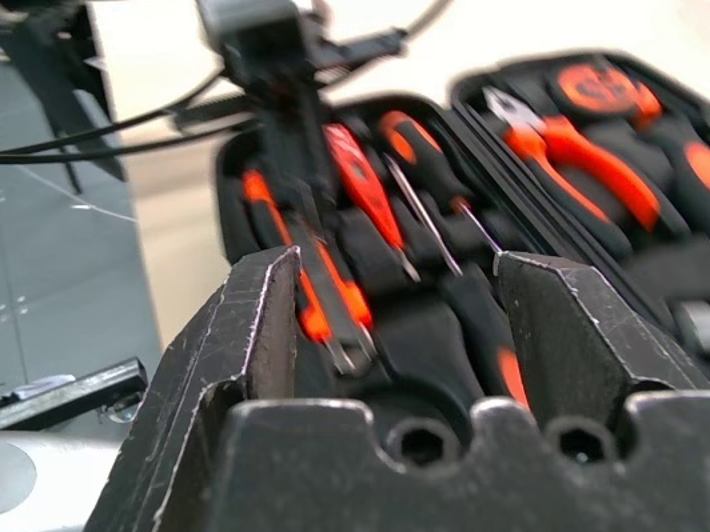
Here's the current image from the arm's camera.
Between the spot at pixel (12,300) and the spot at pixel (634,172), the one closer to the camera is the spot at pixel (634,172).
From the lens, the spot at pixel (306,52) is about 9.3 inches away.
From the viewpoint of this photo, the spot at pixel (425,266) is 9.8 inches away.
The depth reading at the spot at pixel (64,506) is 13.8 inches.
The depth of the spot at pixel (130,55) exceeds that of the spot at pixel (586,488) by 15.7 inches.
